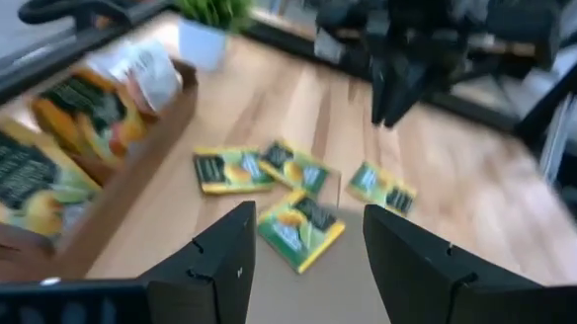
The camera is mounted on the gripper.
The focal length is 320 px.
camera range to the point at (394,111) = 26.4 centimeters
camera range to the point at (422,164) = 46.5 centimeters
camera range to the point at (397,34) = 26.2 centimeters
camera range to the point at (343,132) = 46.6 centimeters
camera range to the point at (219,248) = 7.2 centimeters
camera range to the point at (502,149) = 57.5 centimeters
